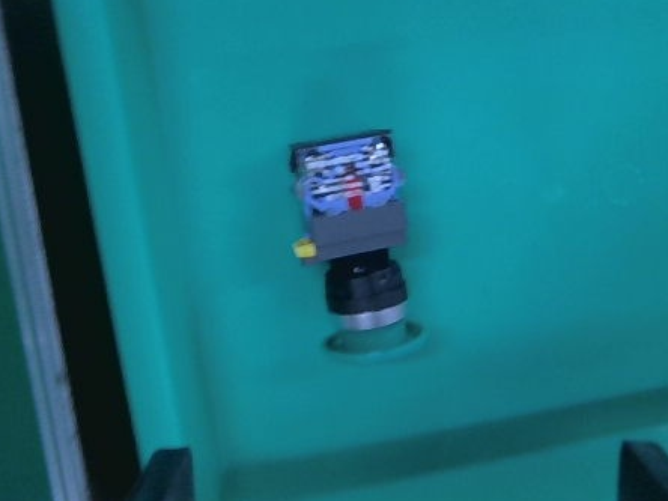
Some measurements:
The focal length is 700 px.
[INFO] the surface at 518,8 distance from lens: 10 inches
[INFO] dist the surface at 637,476 to the surface at 391,259: 5 inches
[INFO] the surface at 542,384 depth from viewpoint: 11 inches
